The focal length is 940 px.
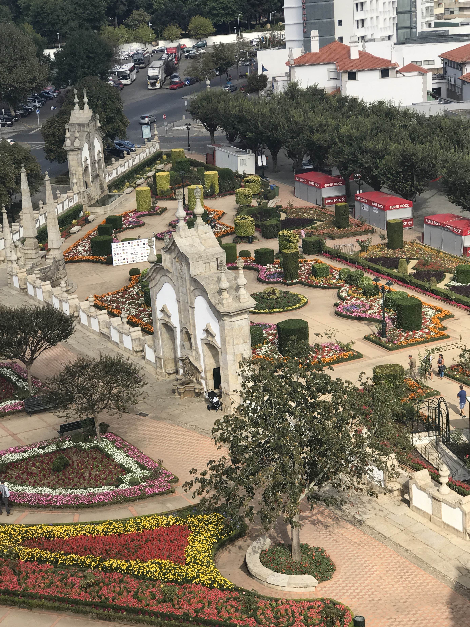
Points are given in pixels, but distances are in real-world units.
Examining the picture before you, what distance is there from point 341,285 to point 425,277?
5197 mm

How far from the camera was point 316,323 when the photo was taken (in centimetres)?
5145

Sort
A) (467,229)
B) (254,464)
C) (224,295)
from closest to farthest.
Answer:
(254,464) < (224,295) < (467,229)

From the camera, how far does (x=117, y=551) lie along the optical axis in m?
30.0

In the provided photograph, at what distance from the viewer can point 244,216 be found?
6905 centimetres

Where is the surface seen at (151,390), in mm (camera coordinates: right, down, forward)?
(-3849, 3573, 43637)

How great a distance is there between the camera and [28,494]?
3427 centimetres

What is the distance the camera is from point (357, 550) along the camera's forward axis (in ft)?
99.0

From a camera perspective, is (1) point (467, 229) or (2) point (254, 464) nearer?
(2) point (254, 464)

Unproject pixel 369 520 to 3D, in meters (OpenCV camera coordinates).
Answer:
(4.52, 6.98, 31.88)

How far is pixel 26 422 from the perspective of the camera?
135 feet

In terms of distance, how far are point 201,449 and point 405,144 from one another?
4013cm

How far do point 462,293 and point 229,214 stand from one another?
90.7 feet

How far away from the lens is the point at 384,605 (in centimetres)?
2749

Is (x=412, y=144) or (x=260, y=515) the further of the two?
(x=412, y=144)

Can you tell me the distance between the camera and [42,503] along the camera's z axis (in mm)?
33714

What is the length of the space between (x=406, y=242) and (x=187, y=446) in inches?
1284

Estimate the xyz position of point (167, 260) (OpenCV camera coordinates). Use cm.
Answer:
(-301, -237, 4187)

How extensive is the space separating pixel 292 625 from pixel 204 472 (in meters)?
5.31

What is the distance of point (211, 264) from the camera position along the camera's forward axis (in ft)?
132

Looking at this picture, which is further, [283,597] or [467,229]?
[467,229]

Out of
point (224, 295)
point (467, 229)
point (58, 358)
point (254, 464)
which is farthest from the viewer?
point (467, 229)

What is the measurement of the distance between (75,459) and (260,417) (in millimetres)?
11705
